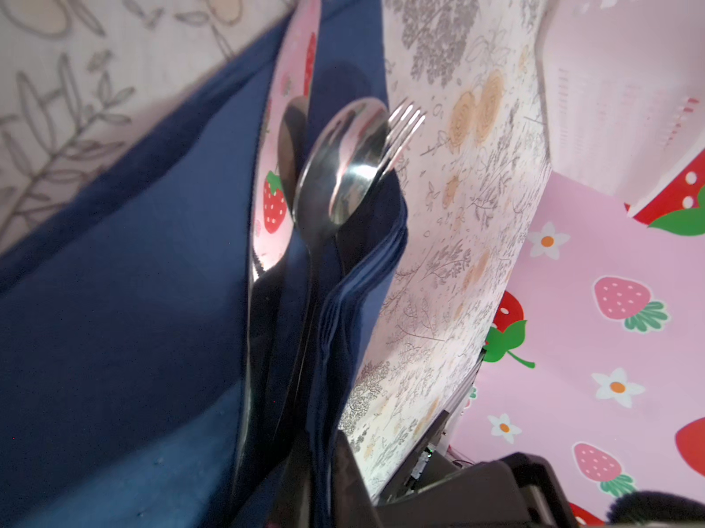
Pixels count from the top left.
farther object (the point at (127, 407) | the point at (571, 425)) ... The point at (571, 425)
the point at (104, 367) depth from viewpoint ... 6.1 cm
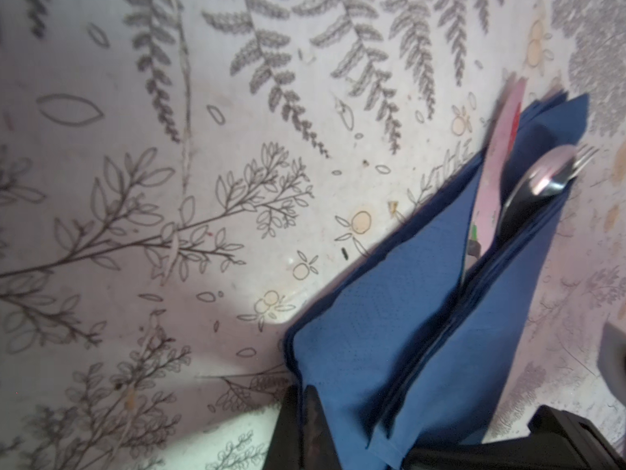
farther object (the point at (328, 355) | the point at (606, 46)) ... The point at (606, 46)
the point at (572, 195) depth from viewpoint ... 17.5 cm
